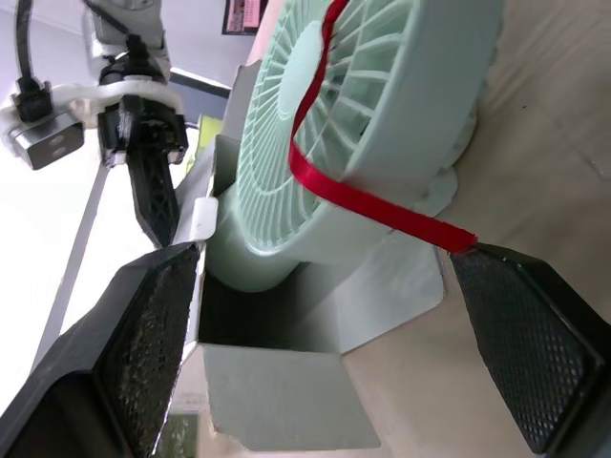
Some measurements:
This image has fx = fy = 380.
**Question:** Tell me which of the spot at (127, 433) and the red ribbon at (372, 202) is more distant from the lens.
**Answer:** the red ribbon at (372, 202)

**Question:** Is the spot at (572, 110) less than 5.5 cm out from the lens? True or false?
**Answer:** false

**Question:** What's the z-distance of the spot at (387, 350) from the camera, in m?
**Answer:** 0.167 m

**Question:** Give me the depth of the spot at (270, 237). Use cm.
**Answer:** 13.4 cm

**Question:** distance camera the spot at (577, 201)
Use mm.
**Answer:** 106 mm

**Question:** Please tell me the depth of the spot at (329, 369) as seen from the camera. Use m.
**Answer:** 0.198 m

